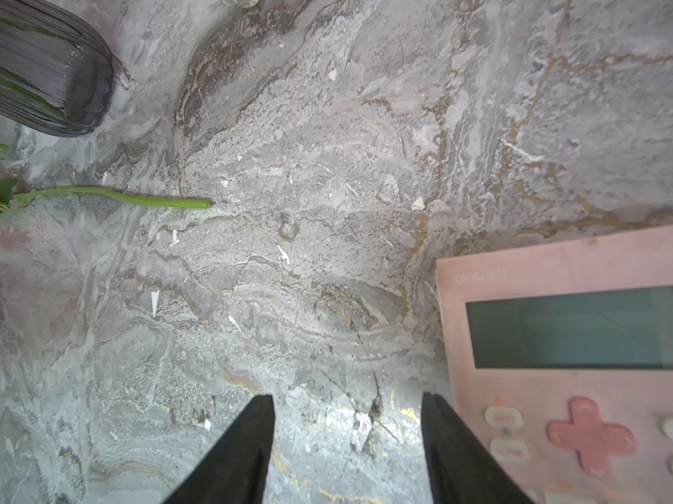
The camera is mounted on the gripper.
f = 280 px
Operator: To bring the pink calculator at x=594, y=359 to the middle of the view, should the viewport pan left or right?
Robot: right
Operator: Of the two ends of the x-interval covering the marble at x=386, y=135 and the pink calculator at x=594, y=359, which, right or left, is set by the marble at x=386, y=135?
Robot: left
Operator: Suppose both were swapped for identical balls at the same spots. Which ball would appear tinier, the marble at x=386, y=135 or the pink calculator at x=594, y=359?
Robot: the marble
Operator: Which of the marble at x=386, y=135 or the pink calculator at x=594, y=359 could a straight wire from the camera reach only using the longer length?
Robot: the marble
